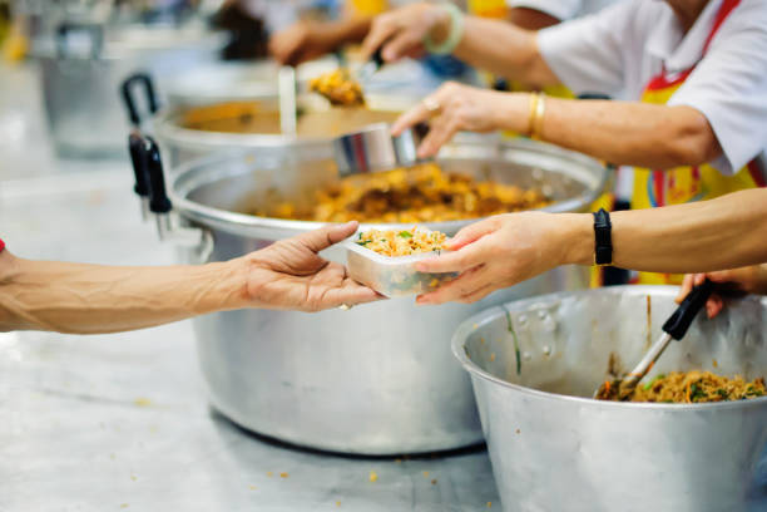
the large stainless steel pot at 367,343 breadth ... 0.6 metres
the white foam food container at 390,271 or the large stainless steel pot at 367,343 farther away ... the large stainless steel pot
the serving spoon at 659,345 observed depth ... 1.3 metres
